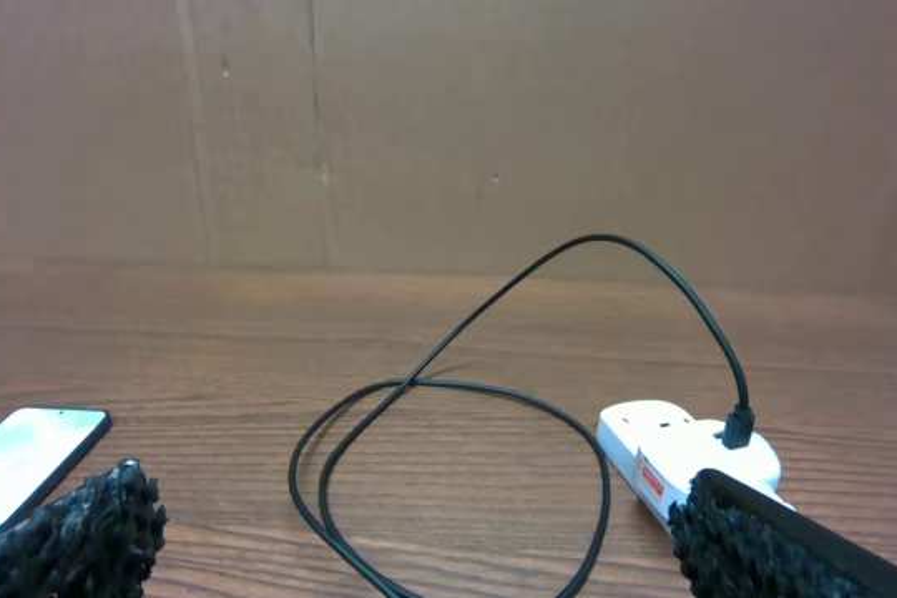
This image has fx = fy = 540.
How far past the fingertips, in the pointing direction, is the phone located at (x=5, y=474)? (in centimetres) ~18.6 centimetres
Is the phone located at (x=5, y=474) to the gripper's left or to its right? left
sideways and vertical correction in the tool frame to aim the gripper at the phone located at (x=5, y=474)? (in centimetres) 26.7 centimetres left, 17.0 centimetres down
